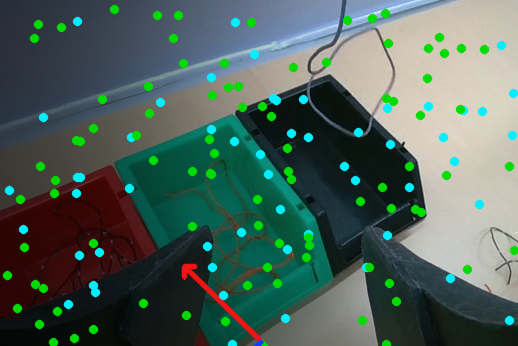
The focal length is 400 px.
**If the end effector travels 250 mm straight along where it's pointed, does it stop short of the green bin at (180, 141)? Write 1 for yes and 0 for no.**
0

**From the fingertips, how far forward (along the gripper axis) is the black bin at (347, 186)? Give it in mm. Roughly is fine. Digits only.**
202

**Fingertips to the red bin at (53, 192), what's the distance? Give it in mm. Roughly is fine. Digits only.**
263

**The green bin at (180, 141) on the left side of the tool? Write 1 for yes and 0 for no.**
1

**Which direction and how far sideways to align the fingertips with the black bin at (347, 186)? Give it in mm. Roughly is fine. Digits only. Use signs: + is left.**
-58

